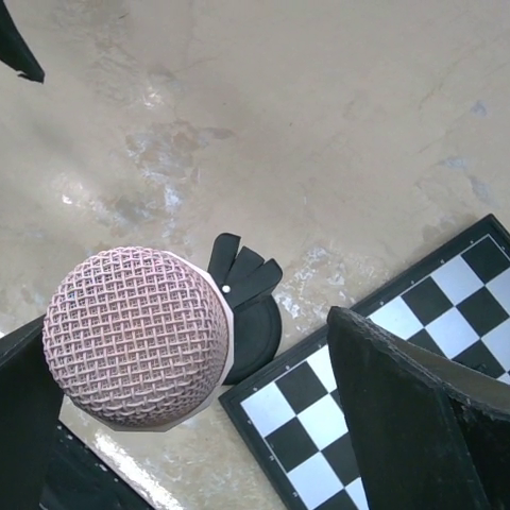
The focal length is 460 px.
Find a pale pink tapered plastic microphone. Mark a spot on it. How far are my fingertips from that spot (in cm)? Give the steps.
Where the fingertips would meet: pixel (198, 343), depth ≈ 14.8 cm
Pale pink tapered plastic microphone: pixel (137, 329), depth ≈ 11.1 cm
Forward = object depth - fingertip depth = 11.1 - 14.8 = -3.7 cm
Right of the fingertips ≈ -1.4 cm
Down from the fingertips ≈ -1.0 cm
Straight-line distance = sqrt(forward^2 + right^2 + down^2) = sqrt((-3.7)^2 + (-1.4)^2 + (-1.0)^2) = 4.1 cm
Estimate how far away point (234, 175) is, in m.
0.489
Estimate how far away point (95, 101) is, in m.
0.519
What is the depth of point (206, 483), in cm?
42.3
